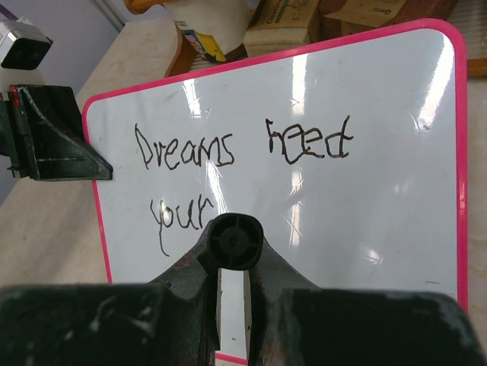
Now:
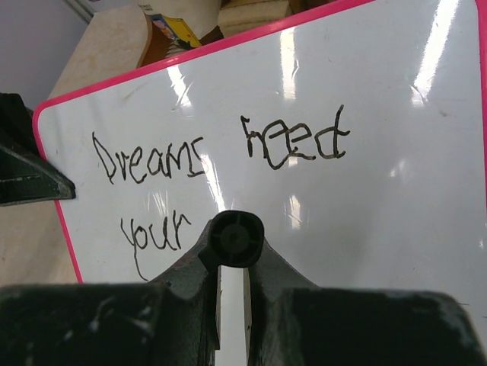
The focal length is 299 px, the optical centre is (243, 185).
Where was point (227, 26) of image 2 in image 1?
[251, 45]
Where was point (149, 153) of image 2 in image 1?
[184, 144]
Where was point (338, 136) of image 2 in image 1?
[344, 140]
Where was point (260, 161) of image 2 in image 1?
[279, 156]
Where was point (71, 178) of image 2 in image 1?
[111, 161]
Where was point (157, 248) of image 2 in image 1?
[181, 227]
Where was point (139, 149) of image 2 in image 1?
[175, 140]
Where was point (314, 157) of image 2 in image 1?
[323, 156]
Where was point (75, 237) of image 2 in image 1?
[106, 215]
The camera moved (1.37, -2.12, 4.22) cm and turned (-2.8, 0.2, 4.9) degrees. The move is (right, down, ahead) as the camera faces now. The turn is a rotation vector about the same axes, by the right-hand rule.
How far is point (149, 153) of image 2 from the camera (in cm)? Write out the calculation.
In image 1: (184, 144)
Lens distortion: small
Corrected for the turn = (184, 144) rotated by (2.8, -0.2, -4.9) degrees = (179, 134)
Parallax in x = 179 - 149 = 30 px
Pixels from centre = 179 - 243 = -64 px
Depth = (focal length * move right - pixels from centre * move ahead) / parallax = (299 * 1.37 - (-64) * 4.22) / 30 = (409.63 - (-270.08)) / 30 = 679.71 / 30 = 22.7 cm
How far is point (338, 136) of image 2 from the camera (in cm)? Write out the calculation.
In image 1: (344, 140)
Lens distortion: small
Corrected for the turn = (344, 140) rotated by (2.8, -0.2, -4.9) degrees = (339, 116)
Parallax in y = 116 - 136 = -20 px
Pixels from centre = 116 - 185 = -69 px
Depth = (focal length * move down - pixels from centre * move ahead) / parallax = (299 * (-2.12) - (-69) * 4.22) / (-20) = (-633.88 - (-291.18)) / (-20) = -342.7 / (-20) = 17.1 cm
